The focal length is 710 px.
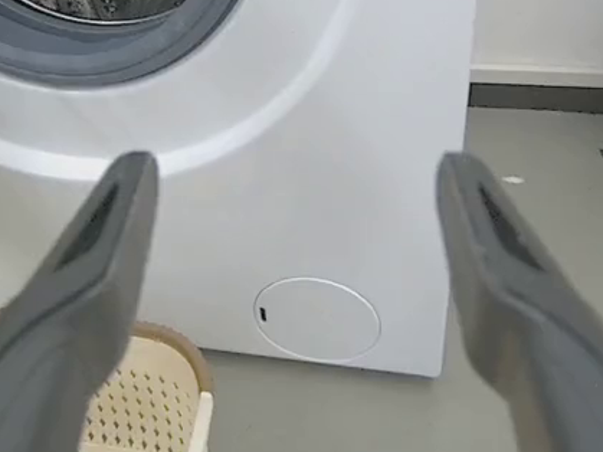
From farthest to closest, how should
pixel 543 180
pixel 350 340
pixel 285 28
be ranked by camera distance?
pixel 543 180, pixel 350 340, pixel 285 28

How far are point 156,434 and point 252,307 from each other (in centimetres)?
13.4

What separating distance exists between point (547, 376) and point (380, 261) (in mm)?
509

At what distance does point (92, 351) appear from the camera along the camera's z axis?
8.7 cm

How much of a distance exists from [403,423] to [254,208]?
0.257 m

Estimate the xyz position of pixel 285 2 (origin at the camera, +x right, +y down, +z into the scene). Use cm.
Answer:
(-1.1, -15.2, 46.7)

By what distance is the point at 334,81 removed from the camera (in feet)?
1.576

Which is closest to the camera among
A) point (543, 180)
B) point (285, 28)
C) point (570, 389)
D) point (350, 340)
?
point (570, 389)

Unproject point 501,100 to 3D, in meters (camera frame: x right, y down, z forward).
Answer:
(0.297, -0.188, 1.046)

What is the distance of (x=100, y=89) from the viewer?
545 millimetres

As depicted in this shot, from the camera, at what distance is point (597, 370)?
7.9 centimetres

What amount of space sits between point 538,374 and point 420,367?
1.983 ft

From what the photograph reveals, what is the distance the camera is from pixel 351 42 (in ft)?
1.503

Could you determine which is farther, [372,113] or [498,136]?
[498,136]

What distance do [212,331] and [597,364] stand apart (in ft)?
2.050

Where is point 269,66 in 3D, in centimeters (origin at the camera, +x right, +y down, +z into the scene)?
(-2.3, -11.5, 50.2)

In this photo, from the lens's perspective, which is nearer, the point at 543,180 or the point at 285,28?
the point at 285,28

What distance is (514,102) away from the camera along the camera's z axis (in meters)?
1.042

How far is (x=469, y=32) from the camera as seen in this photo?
439 millimetres

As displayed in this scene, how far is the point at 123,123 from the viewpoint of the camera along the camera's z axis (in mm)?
559

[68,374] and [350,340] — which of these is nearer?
[68,374]

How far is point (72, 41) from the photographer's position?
544mm

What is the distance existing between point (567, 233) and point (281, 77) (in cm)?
49.1
